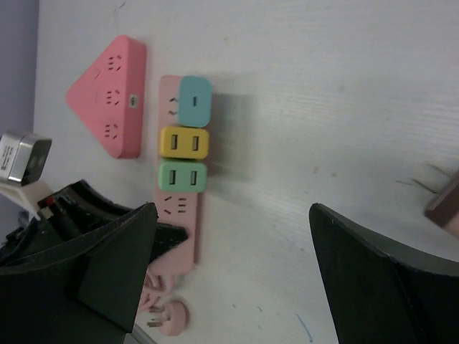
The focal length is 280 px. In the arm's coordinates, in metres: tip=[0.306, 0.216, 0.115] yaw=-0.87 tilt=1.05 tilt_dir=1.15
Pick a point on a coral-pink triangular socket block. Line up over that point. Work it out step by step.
Coral-pink triangular socket block: pixel (111, 93)
Spot straight below the gripper: (310, 200)
Offset right in the image ≈ -0.240 m
Offset up in the image ≈ 0.125 m
Image right, in the arm's axes = (cos(yaw), sin(yaw)) = (cos(-0.87), sin(-0.87)) = (0.645, -0.764)
Image up, in the arm's axes = (-sin(yaw), cos(yaw)) = (0.764, 0.645)
Move = offset right * image right + offset up * image up = -0.240 * (0.645, -0.764) + 0.125 * (0.764, 0.645) = (-0.059, 0.264) m
New position = tip + move = (0.306, 0.216) + (-0.059, 0.264) = (0.247, 0.480) m
Distance to move = sqrt((-0.059)^2 + 0.264^2) = 0.271 m
Already lined up (within 0.02 m)? 0.271 >= 0.02, so no
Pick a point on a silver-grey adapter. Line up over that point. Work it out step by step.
Silver-grey adapter: pixel (21, 159)
Spot straight below the gripper: (310, 200)
Offset right in the image ≈ -0.180 m
Offset up in the image ≈ 0.034 m
Image right, in the arm's axes = (cos(yaw), sin(yaw)) = (cos(-0.87), sin(-0.87)) = (0.645, -0.764)
Image up, in the arm's axes = (-sin(yaw), cos(yaw)) = (0.764, 0.645)
Move = offset right * image right + offset up * image up = -0.180 * (0.645, -0.764) + 0.034 * (0.764, 0.645) = (-0.090, 0.159) m
New position = tip + move = (0.306, 0.216) + (-0.090, 0.159) = (0.216, 0.375) m
Distance to move = sqrt((-0.090)^2 + 0.159^2) = 0.183 m
Already lined up (within 0.02 m)? 0.183 >= 0.02, so no
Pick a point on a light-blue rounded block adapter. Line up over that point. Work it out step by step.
Light-blue rounded block adapter: pixel (193, 102)
Spot straight below the gripper: (310, 200)
Offset right in the image ≈ -0.079 m
Offset up in the image ≈ 0.083 m
Image right, in the arm's axes = (cos(yaw), sin(yaw)) = (cos(-0.87), sin(-0.87)) = (0.645, -0.764)
Image up, in the arm's axes = (-sin(yaw), cos(yaw)) = (0.764, 0.645)
Move = offset right * image right + offset up * image up = -0.079 * (0.645, -0.764) + 0.083 * (0.764, 0.645) = (0.012, 0.114) m
New position = tip + move = (0.306, 0.216) + (0.012, 0.114) = (0.318, 0.330) m
Distance to move = sqrt(0.012^2 + 0.114^2) = 0.115 m
Already lined up (within 0.02 m)? 0.115 >= 0.02, so no
